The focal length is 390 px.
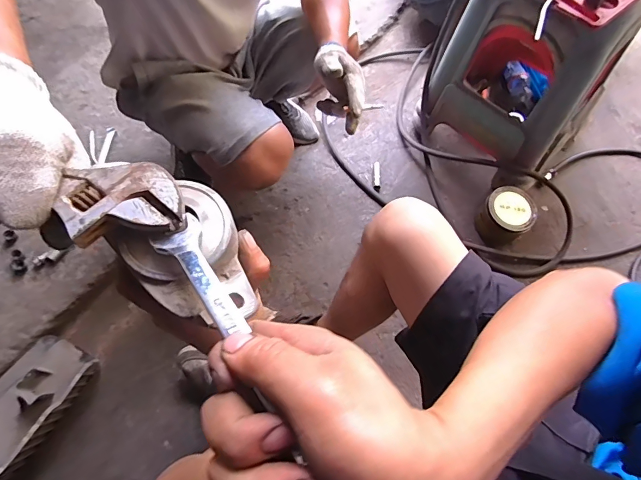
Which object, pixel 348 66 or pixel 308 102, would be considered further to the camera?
pixel 308 102

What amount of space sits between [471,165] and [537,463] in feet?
2.766

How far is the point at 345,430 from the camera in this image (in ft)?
0.490

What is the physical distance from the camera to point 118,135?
1225 millimetres

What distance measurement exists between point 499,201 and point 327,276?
0.478 metres

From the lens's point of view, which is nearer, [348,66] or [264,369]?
[264,369]

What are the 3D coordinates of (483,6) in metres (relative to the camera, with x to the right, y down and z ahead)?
(0.357, -0.511, 0.838)

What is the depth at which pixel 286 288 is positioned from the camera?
0.964 metres

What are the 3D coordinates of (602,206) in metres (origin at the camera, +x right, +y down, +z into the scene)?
(0.816, -0.097, 1.087)

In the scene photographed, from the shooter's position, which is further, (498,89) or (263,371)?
(498,89)

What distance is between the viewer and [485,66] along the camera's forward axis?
1315 mm

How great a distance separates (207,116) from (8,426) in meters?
0.819

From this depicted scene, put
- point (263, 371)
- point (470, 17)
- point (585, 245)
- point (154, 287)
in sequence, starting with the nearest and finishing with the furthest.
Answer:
point (263, 371), point (154, 287), point (470, 17), point (585, 245)

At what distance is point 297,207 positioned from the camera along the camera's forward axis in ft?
3.613

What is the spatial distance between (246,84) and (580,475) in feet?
2.899

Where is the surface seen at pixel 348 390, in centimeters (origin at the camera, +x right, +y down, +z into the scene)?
(1.1, 6.1, 15.9)

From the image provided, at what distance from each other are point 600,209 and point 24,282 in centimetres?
153.5

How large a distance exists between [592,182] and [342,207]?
30.11 inches

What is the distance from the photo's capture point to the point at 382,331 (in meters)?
0.933

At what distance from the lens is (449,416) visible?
179 mm

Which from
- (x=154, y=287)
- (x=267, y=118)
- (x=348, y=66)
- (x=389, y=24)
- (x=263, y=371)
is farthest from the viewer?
(x=389, y=24)

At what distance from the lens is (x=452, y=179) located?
1127mm

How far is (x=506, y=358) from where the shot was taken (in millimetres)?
215
